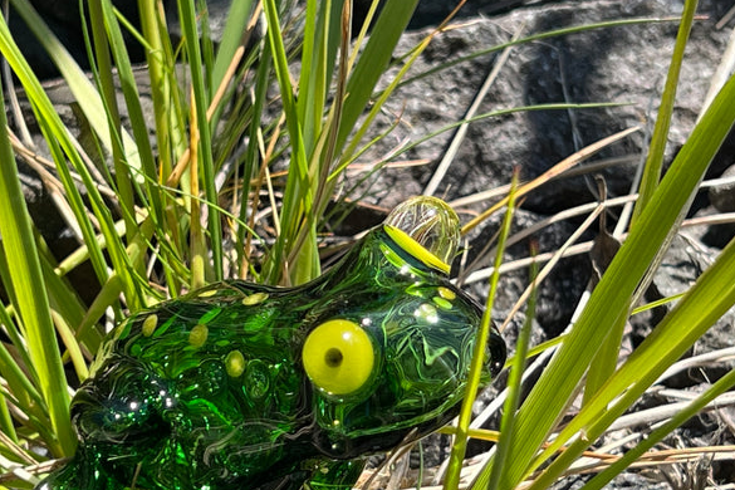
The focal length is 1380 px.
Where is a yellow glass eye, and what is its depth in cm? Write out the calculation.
Pixel: (338, 357)
Opposite edges: (331, 321), (346, 395)
Size in pixels = sqrt((346 - 331)^2 + (395 - 321)^2) = 76 px
Actual size ≈ 1.6 cm
Depth = focal length * actual size / size in pixels = 1380 * 1.6 / 76 = 29.1 cm
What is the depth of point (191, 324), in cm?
33.2
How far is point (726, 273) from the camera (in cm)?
28.5
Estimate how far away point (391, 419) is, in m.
0.30
